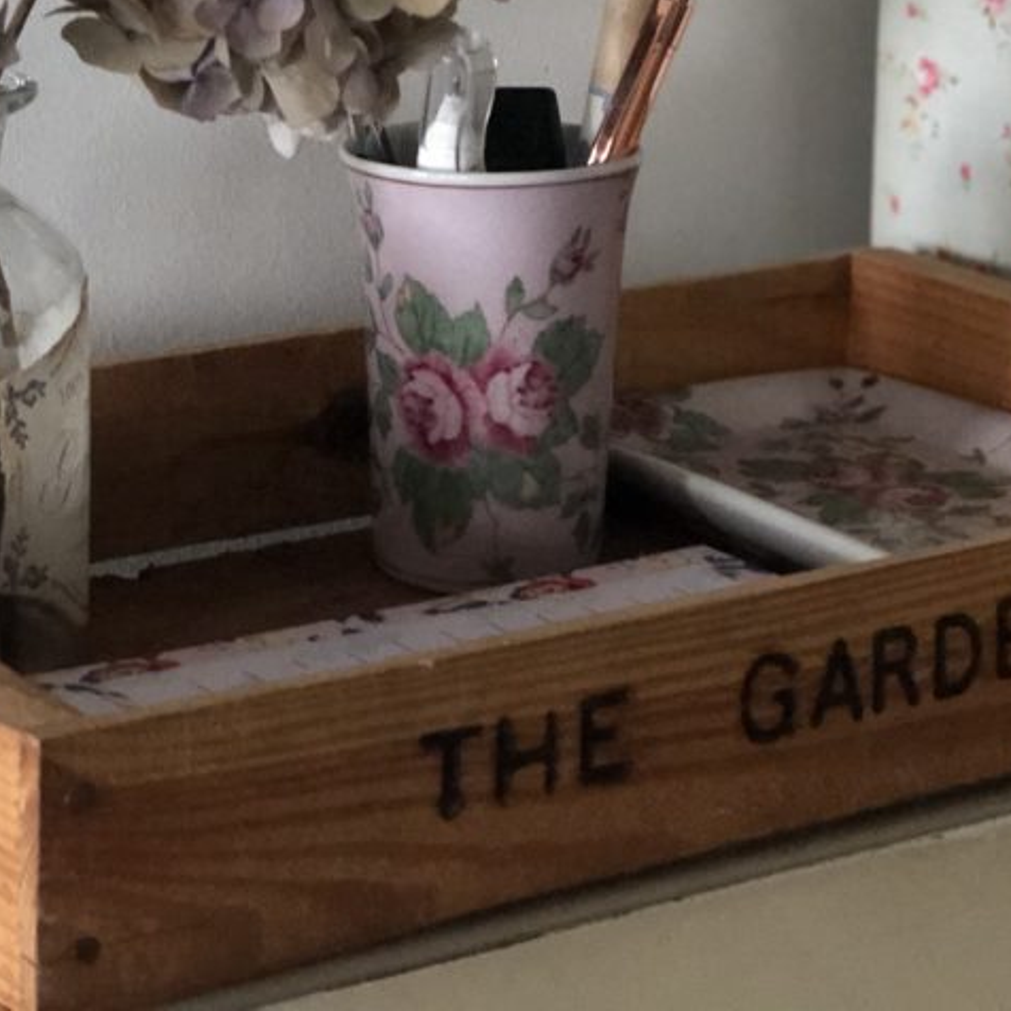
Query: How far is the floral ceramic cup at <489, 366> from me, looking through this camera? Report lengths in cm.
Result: About 119.1 cm
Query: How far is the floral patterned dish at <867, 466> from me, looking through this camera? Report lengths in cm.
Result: About 127.6 cm
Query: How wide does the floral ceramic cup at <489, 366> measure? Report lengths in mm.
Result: About 62 mm
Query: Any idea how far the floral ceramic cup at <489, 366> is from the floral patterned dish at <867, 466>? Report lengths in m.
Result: About 0.137 m
